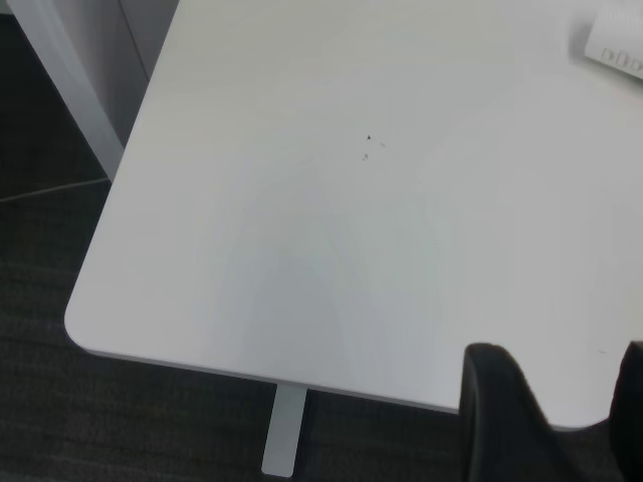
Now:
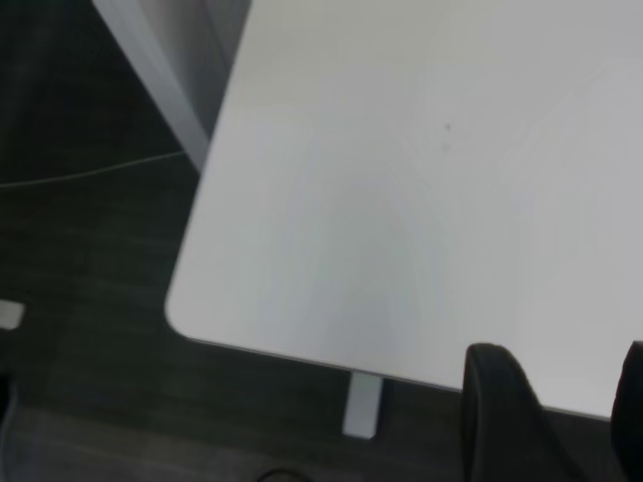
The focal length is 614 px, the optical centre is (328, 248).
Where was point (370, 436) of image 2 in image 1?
[288, 475]
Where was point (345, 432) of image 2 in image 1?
[263, 472]
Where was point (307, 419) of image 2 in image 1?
[224, 459]
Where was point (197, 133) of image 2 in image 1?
[113, 145]
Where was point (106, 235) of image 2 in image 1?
[12, 265]
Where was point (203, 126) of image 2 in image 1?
[119, 138]
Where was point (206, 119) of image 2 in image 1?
[123, 133]
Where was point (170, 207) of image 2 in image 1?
[84, 237]
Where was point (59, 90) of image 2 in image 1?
out of view
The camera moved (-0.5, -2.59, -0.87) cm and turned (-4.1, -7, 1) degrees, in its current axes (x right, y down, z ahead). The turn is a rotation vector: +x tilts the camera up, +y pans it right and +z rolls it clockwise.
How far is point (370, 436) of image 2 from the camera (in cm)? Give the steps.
In image 1: (288, 475)
Lens distortion: small
Corrected for the turn = (288, 475) rotated by (4.1, 7, -1) degrees = (367, 426)
Parallax in y = 426 - 436 = -10 px
Pixels from centre = 426 - 248 = 178 px
Depth = (focal length · move down - pixels from centre · move ahead) / parallax = (614 · (-2.59) - 178 · (-0.87)) / (-10) = (-1590.26 - (-154.86)) / (-10) = -1435.4 / (-10) = 143.5 cm
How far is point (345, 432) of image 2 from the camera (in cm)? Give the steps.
In image 1: (263, 472)
Lens distortion: small
Corrected for the turn = (263, 472) rotated by (4.1, 7, -1) degrees = (342, 423)
Parallax in y = 423 - 432 = -9 px, too small to triangulate
Estimated depth ≈ 144.6 cm
